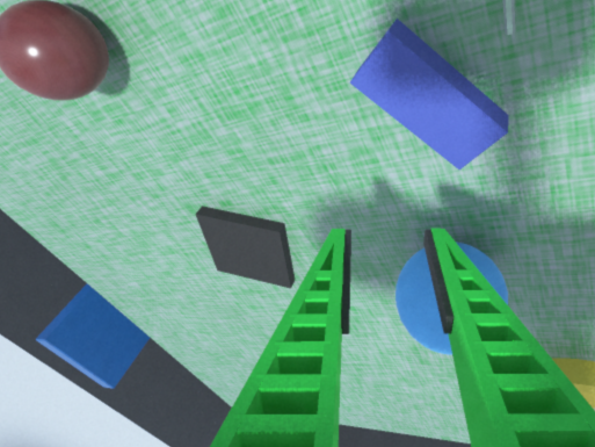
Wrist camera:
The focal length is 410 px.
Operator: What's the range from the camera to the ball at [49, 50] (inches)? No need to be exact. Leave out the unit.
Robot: 7
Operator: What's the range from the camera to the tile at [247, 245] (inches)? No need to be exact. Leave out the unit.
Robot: 11
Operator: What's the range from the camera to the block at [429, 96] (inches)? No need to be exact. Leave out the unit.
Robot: 6
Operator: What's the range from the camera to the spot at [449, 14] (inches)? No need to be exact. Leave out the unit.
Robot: 6
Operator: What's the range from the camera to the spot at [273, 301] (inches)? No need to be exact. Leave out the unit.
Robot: 13
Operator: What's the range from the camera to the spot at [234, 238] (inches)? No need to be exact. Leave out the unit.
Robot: 11
